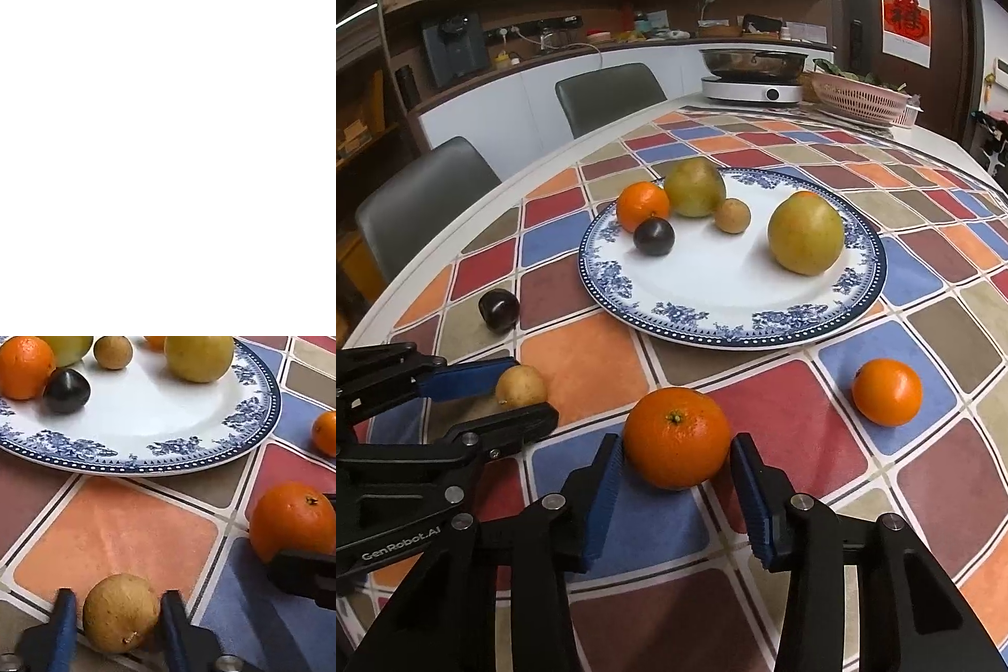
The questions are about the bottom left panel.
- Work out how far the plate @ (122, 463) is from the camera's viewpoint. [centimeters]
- 15.7 centimeters.
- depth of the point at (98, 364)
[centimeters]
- 22.8 centimeters.
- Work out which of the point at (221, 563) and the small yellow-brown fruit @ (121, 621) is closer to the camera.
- The small yellow-brown fruit @ (121, 621).
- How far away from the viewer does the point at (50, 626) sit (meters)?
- 0.091 meters.
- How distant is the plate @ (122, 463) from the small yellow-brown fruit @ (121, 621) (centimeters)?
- 7.9 centimeters.
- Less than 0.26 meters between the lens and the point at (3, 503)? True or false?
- True.
